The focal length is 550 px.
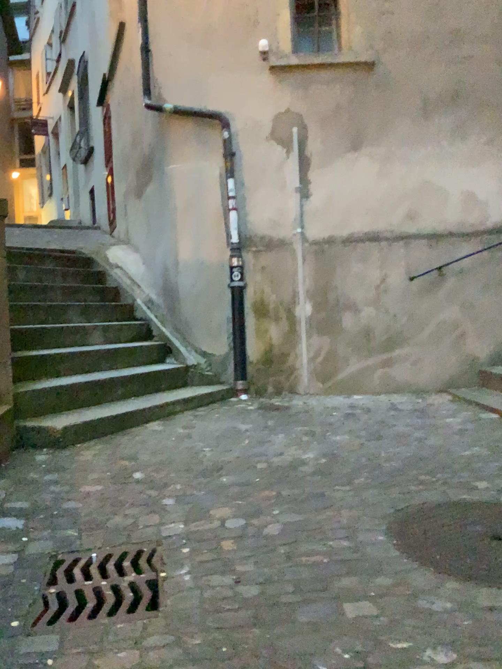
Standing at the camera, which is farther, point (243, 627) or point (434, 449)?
point (434, 449)

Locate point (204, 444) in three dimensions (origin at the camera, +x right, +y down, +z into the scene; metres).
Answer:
(-0.27, 0.68, 3.18)

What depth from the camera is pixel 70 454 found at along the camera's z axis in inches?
116

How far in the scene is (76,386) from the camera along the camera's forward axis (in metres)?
3.68

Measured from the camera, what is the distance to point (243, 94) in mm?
4836

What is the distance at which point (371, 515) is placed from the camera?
2117 millimetres

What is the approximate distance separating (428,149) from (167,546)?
4.11 metres

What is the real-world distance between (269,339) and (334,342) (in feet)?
1.81

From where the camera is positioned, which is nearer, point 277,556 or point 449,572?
point 449,572

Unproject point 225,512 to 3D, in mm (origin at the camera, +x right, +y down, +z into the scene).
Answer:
(-101, 751, 2229)

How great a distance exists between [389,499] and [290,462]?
0.67 m

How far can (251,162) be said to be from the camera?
4816mm

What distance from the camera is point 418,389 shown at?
4.49m

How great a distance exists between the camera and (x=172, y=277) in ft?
16.1

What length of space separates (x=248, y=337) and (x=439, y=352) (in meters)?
1.61

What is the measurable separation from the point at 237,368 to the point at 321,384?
0.71 metres

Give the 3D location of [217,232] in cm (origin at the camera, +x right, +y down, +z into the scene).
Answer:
(-29, -82, 477)

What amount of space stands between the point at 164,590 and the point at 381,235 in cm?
371

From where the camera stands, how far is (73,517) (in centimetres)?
222

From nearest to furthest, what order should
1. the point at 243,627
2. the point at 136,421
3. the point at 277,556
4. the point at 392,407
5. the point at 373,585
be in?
the point at 243,627
the point at 373,585
the point at 277,556
the point at 136,421
the point at 392,407

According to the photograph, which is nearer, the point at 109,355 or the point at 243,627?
the point at 243,627

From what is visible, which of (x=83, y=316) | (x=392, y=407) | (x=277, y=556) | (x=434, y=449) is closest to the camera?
(x=277, y=556)

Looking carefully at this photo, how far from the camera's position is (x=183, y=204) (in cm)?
485
